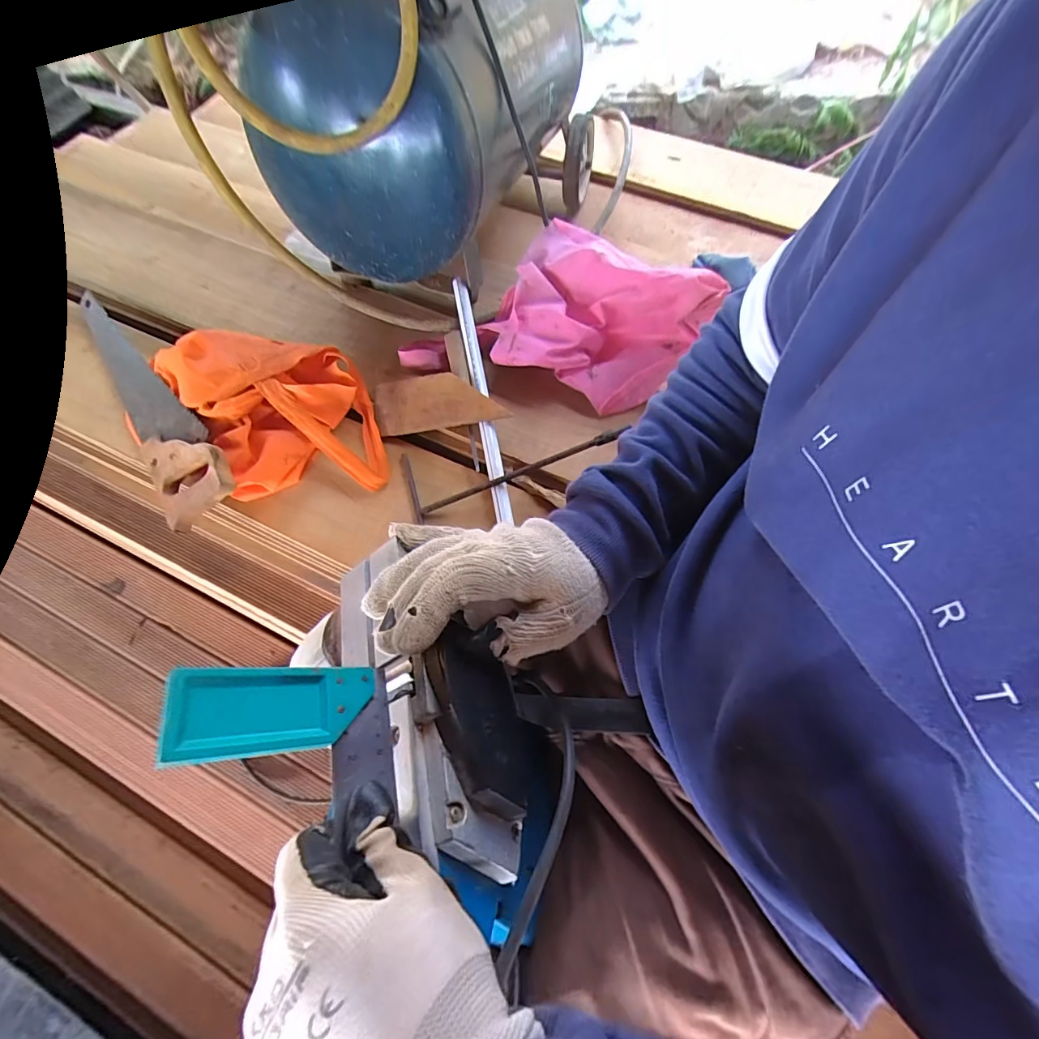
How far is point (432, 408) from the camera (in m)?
0.642
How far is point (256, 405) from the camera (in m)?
0.594
